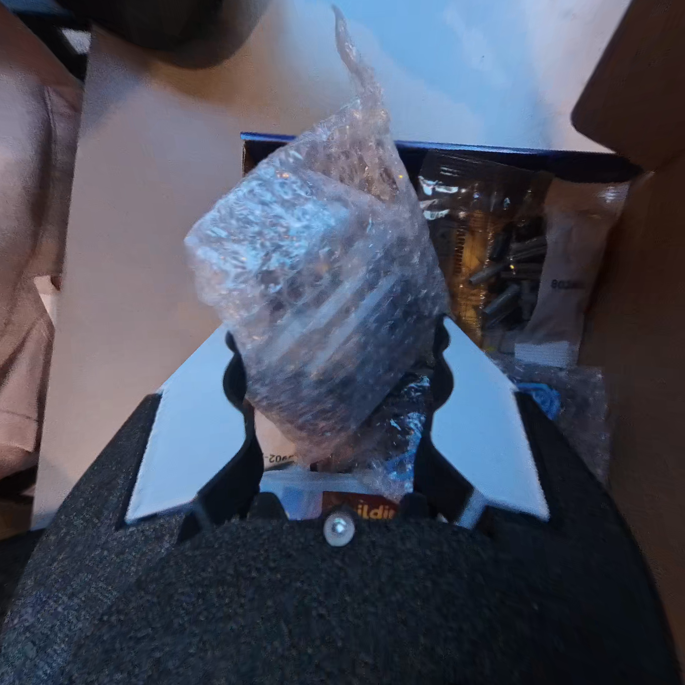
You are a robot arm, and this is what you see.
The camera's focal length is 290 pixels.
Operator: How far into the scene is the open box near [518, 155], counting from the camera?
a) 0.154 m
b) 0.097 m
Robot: a) 0.154 m
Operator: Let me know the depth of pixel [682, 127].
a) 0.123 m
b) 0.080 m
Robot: a) 0.123 m
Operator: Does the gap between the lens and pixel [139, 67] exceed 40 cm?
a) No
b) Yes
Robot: a) No
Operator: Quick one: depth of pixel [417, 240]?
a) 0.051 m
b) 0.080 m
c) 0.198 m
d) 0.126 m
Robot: d) 0.126 m
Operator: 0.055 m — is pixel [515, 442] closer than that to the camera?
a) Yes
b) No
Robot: b) No
